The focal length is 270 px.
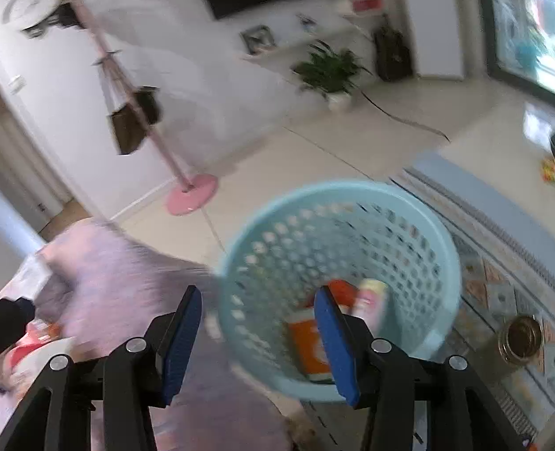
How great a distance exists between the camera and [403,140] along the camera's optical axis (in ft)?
4.75

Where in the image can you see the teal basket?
(429, 228)

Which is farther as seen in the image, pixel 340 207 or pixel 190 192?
pixel 190 192

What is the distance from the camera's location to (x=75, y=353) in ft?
0.57

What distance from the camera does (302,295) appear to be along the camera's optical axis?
0.47m

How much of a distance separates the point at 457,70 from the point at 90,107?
2.85 m

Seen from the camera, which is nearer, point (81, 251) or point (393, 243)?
point (81, 251)

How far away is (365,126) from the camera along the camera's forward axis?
164.3 cm

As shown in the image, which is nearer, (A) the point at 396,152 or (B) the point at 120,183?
(A) the point at 396,152

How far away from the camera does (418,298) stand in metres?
0.33

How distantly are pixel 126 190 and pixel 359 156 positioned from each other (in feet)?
5.02

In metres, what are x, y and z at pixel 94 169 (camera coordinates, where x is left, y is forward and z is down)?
(1.198, 1.479, -0.374)

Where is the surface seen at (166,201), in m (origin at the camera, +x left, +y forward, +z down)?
(0.751, 1.738, -0.164)

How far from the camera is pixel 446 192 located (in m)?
0.60

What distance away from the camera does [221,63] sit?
1495 millimetres

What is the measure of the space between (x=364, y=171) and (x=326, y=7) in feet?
4.32

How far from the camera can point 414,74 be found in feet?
6.56

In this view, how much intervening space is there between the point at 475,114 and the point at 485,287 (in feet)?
5.51
